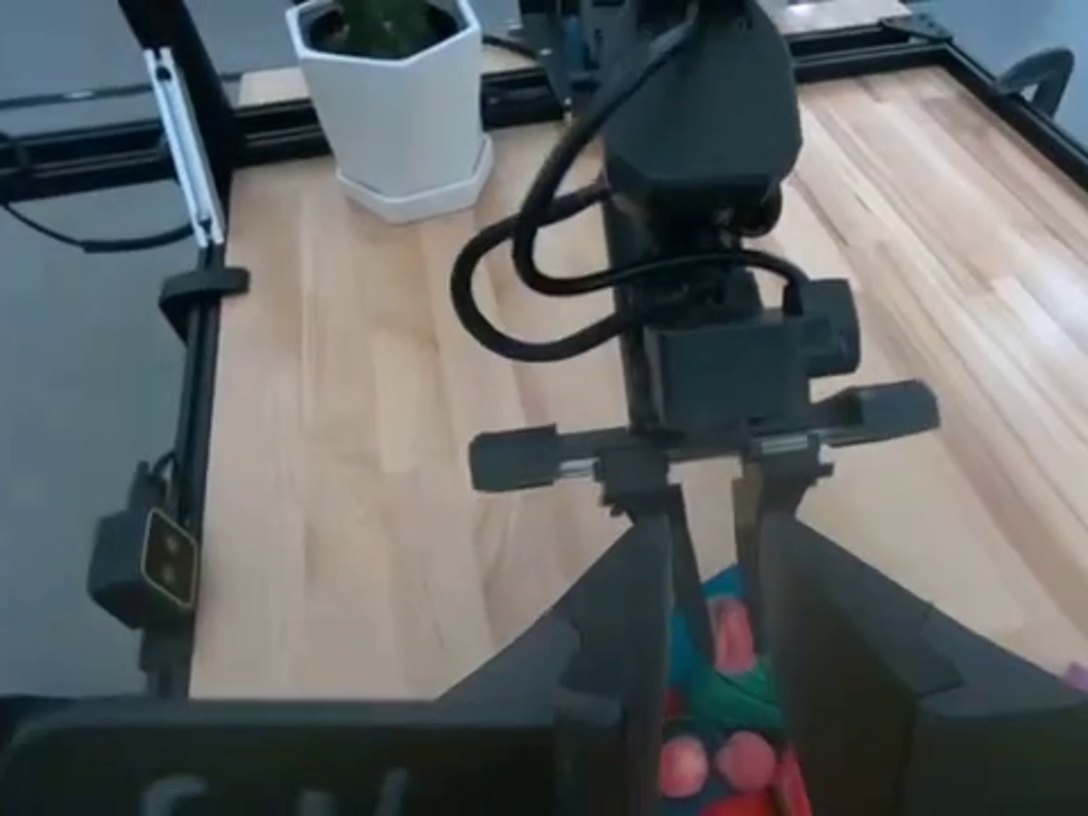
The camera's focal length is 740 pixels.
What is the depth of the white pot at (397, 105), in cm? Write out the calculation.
Real span ≈ 11.8 cm
Edge pixels: (319, 114), (479, 101)
Apparent span = √((479 - 319)² + (114 - 101)²) = 161 px
Depth = focal length · real span / apparent span = 740 · 11.8 / 161 = 54.2 cm
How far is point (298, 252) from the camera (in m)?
0.585
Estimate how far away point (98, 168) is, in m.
0.631
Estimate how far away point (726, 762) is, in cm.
32.2
